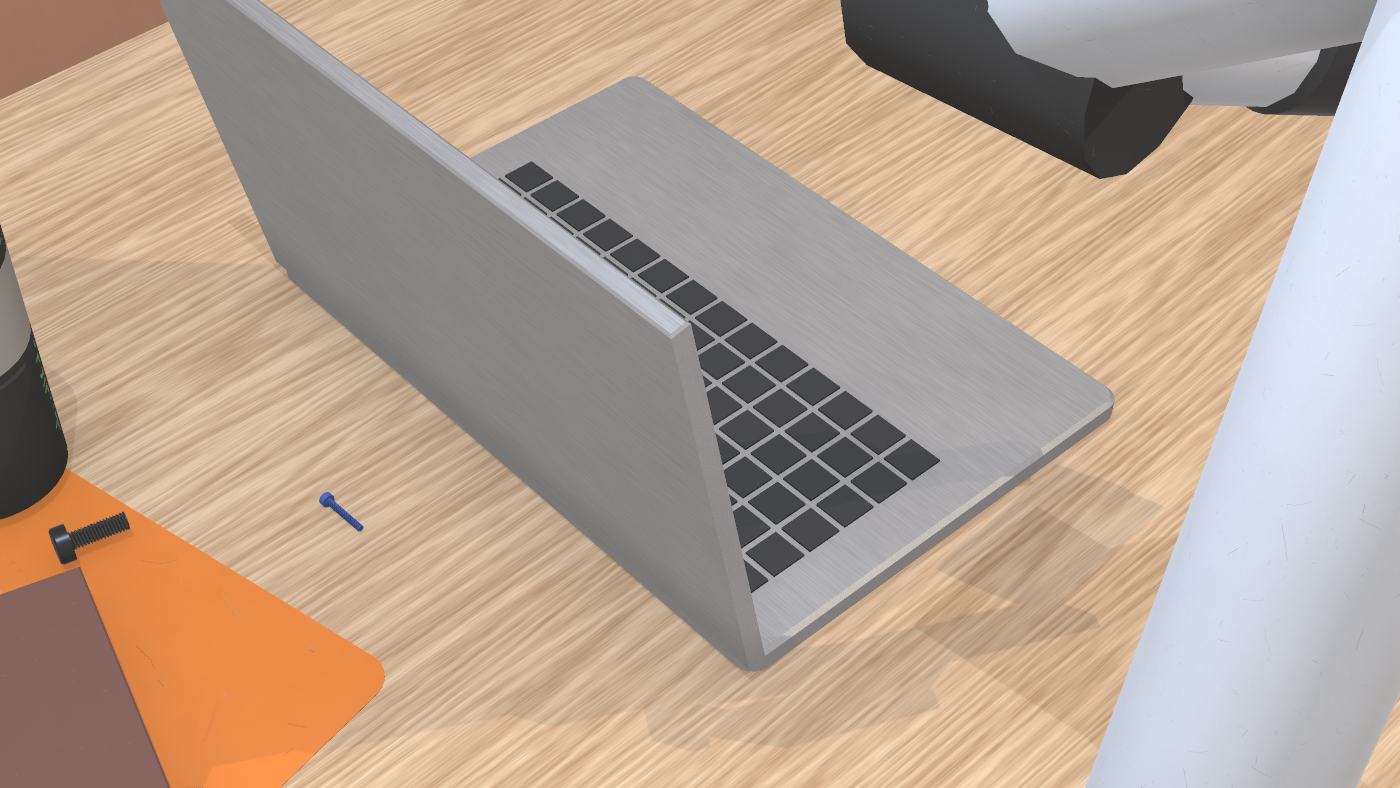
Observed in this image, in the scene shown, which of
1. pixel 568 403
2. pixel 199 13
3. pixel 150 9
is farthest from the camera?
pixel 150 9

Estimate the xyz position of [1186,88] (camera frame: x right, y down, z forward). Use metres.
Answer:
(0.123, -0.077, 0.524)

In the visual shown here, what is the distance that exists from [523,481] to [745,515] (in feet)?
0.310

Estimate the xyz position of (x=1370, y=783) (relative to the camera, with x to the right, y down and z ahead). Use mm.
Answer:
(239, 139, 736)

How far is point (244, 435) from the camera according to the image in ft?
2.822

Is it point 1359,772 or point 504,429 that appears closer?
point 1359,772

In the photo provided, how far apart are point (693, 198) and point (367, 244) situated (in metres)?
0.203

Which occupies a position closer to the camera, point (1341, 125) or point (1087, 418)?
point (1341, 125)

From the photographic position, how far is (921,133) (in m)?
1.010

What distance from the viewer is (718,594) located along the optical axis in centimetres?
73.3

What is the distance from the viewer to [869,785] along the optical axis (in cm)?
73.5

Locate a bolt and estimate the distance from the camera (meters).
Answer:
[84, 536], 0.807 meters

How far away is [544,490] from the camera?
0.823m

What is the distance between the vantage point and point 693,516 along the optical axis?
70.0cm

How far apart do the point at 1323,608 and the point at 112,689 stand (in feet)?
1.586

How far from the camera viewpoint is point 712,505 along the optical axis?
681 millimetres

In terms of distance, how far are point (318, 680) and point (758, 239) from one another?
0.295 m

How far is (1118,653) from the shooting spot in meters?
0.778
